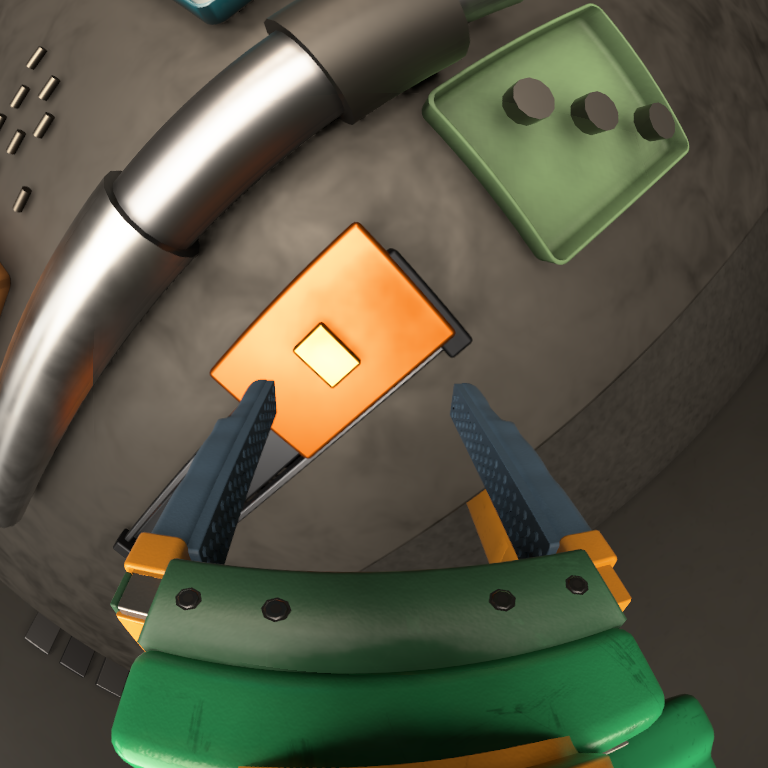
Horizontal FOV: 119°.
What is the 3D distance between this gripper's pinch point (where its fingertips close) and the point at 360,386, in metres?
0.07

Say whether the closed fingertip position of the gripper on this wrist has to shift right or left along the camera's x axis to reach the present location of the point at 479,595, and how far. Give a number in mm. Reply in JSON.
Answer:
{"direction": "right", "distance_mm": 25}

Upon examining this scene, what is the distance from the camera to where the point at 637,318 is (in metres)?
0.27

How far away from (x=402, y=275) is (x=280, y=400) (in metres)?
0.11

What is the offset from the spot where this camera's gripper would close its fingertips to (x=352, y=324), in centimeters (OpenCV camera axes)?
(-1.0, -4.3, 5.6)

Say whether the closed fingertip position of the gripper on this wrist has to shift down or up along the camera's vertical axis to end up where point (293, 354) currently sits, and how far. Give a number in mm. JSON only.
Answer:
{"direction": "up", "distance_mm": 25}

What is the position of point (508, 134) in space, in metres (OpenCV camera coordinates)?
(0.085, -0.171, 0.204)

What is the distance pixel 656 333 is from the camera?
0.28m

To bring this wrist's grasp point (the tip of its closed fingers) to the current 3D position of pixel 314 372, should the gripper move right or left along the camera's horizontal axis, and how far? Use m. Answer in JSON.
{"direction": "left", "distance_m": 0.034}

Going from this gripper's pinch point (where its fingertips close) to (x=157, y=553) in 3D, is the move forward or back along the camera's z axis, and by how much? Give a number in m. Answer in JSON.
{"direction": "back", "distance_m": 0.105}

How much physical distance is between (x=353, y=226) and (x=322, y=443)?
0.479 feet

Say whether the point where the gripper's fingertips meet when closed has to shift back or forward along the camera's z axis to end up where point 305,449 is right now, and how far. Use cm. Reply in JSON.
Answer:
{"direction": "forward", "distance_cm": 8.9}

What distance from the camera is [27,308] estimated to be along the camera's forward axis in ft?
0.51

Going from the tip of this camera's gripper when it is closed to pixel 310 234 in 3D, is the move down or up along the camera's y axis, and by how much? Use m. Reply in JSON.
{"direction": "up", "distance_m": 0.105}

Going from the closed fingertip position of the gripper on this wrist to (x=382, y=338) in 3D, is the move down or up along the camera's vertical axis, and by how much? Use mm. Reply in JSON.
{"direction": "up", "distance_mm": 35}

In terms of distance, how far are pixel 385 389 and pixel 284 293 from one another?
3.51 inches

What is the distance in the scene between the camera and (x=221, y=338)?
0.820 ft

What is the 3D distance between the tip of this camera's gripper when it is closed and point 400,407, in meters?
0.12

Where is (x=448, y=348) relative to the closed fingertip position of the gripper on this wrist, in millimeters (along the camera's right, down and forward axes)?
(51, -30, 69)

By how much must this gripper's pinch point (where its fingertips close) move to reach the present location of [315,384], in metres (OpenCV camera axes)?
(-0.036, -0.006, 0.070)
